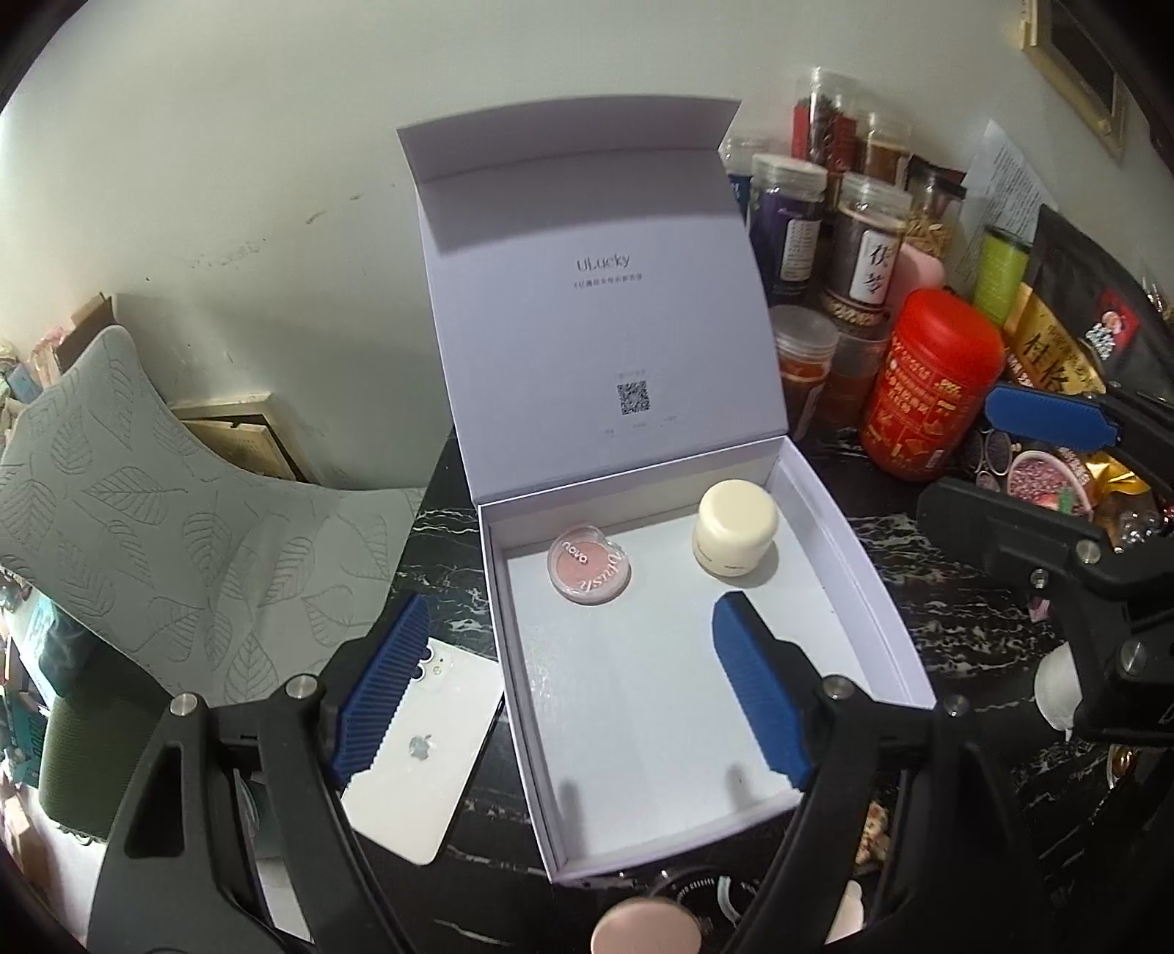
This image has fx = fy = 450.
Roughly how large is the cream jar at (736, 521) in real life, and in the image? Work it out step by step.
Physical size ≈ 6.4 cm
Edges: (726, 576), (745, 480)
Size in the image = √((745 − 726)² + (576 − 480)²) = 98 px
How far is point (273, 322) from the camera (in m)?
0.536
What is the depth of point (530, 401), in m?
0.275
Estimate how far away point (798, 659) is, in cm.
8.2
